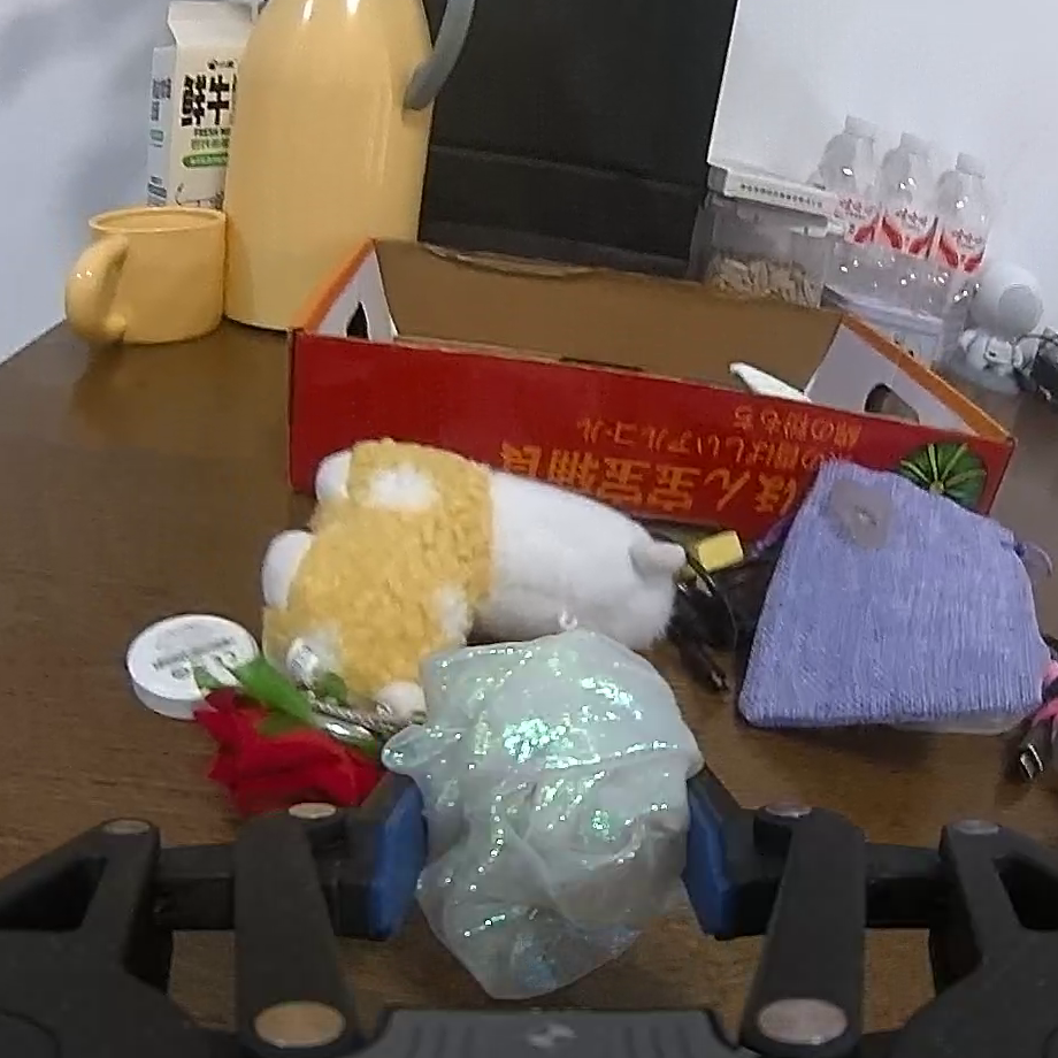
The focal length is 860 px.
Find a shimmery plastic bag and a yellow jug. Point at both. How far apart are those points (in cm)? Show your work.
Shimmery plastic bag: at (556, 757), depth ≈ 13.2 cm
Yellow jug: at (338, 87), depth ≈ 46.7 cm
Difference in the image plane ≈ 35.3 cm
Depth difference = 46.7 - 13.2 = 33.5 cm
Total distance = sqrt(difference in the image plane^2 + depth difference^2) = sqrt(35.3^2 + 33.5^2) = 48.7 cm
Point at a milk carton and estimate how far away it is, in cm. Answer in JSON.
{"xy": [191, 71], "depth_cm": 51.2}
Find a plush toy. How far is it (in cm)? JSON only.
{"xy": [421, 549], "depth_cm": 23.6}
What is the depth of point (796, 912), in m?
0.078
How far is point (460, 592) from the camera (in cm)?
24.0
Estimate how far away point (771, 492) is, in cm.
36.6
